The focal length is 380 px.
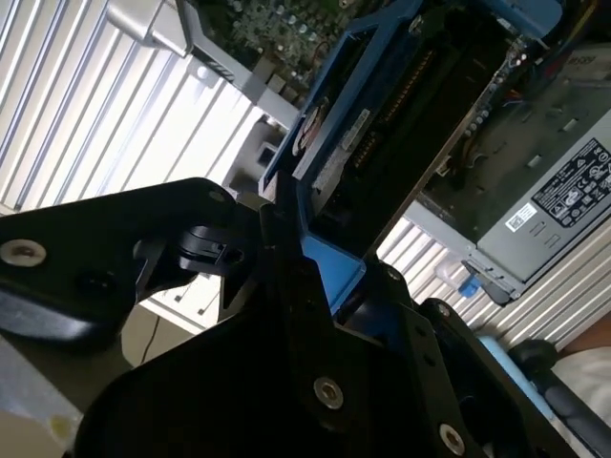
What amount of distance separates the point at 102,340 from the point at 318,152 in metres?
0.105

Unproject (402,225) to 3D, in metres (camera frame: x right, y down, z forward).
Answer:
(0.131, -0.004, 0.507)

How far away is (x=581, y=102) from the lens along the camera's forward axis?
31.7cm

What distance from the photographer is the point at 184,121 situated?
1.484ft

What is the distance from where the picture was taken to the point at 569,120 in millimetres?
318

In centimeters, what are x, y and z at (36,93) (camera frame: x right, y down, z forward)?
(-31.8, -15.9, 44.3)

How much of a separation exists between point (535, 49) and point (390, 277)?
0.390 m

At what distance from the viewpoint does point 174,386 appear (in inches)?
2.46

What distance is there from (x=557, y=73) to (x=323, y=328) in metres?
0.409

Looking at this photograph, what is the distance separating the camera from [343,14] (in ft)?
1.266

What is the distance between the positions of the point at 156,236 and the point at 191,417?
4.5 centimetres

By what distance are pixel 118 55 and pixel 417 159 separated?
0.429 meters

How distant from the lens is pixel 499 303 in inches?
14.14

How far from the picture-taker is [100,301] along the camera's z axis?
6.6 cm

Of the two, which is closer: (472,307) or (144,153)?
(144,153)

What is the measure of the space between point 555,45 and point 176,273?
41.4cm

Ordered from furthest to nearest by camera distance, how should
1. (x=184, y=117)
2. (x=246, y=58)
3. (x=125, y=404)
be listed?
(x=184, y=117)
(x=246, y=58)
(x=125, y=404)

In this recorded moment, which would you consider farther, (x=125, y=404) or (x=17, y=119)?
(x=17, y=119)

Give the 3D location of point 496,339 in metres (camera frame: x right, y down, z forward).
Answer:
(0.299, 0.173, 0.585)

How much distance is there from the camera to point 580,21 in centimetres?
33.2

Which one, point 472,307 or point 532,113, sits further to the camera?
point 472,307

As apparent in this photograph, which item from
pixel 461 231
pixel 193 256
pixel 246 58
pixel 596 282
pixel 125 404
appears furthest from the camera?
pixel 596 282

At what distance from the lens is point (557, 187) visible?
311mm
